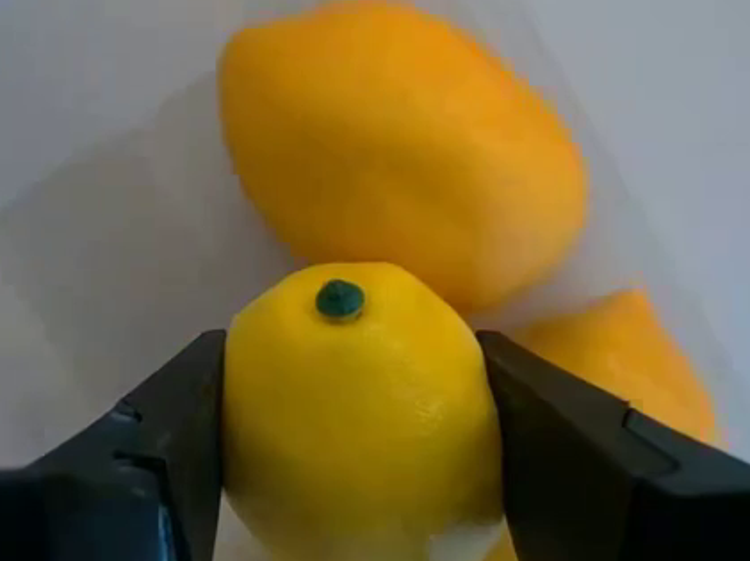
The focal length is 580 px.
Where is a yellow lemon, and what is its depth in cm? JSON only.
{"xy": [410, 168], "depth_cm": 10.4}
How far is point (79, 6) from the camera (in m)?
0.153
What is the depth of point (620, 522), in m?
0.061
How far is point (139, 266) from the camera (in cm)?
15.7
